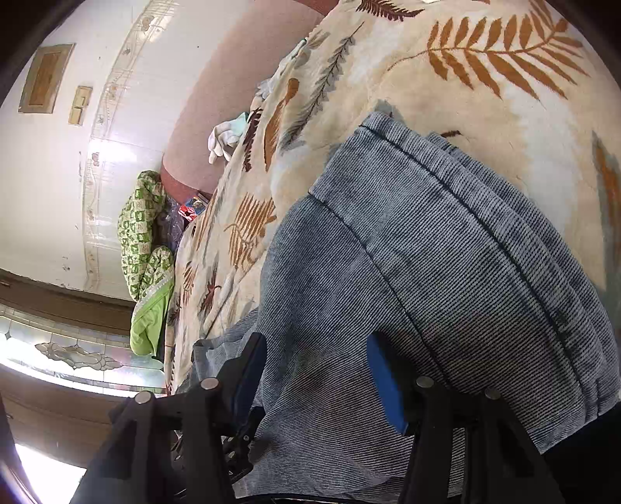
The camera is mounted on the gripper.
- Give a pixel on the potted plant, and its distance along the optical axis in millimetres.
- I can't find the potted plant in this picture.
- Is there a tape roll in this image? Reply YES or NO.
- NO
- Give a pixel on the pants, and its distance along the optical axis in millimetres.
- <446, 252>, 88 mm
